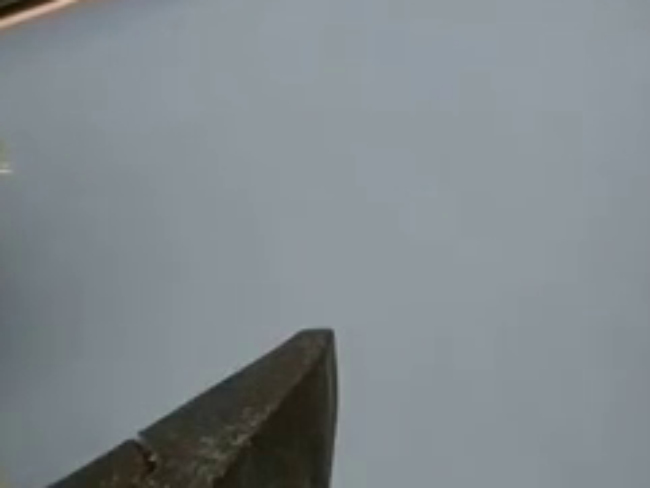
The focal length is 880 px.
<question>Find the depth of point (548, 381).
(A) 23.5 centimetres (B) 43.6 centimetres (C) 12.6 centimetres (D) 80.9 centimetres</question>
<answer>(B)</answer>
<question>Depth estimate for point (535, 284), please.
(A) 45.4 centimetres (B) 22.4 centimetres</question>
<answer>(A)</answer>
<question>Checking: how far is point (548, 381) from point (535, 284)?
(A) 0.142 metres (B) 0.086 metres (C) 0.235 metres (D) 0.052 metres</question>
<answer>(D)</answer>
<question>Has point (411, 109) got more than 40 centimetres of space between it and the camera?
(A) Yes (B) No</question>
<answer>(A)</answer>
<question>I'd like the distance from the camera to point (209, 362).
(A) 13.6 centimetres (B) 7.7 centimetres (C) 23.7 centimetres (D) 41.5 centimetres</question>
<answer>(D)</answer>
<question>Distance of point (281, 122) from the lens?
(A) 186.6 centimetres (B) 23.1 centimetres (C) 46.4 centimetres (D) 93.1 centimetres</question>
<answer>(C)</answer>
